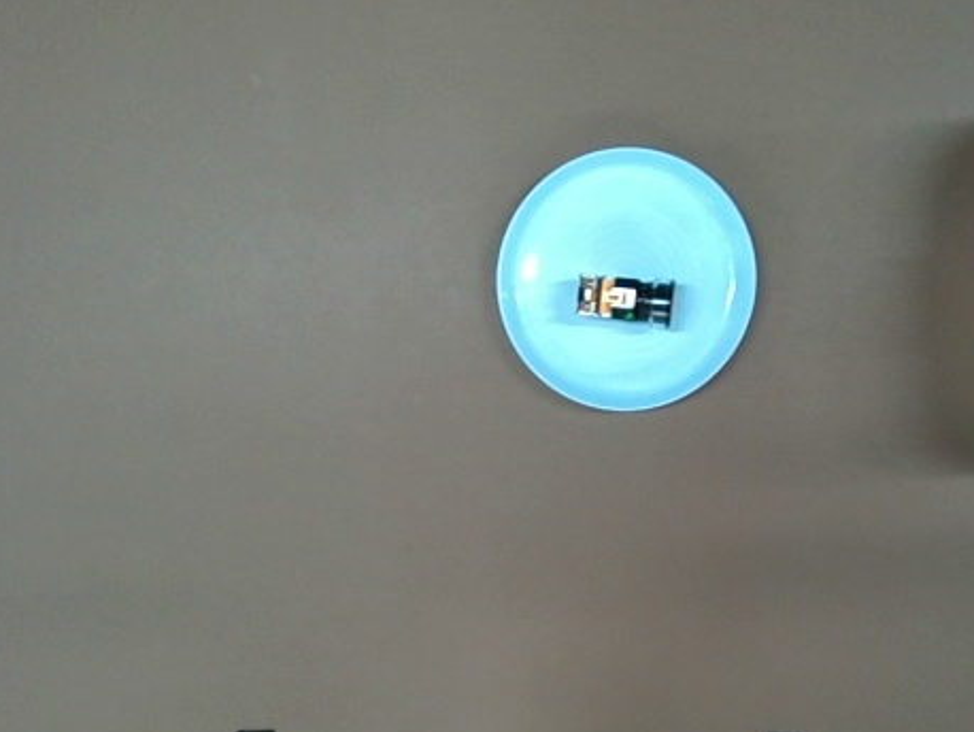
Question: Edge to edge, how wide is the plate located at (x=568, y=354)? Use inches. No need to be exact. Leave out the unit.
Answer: 7

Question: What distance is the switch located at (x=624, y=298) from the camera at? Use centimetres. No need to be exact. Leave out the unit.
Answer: 58

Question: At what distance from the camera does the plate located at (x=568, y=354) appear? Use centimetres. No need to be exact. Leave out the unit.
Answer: 62

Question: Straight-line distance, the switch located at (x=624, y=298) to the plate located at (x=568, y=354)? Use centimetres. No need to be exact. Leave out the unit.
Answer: 6

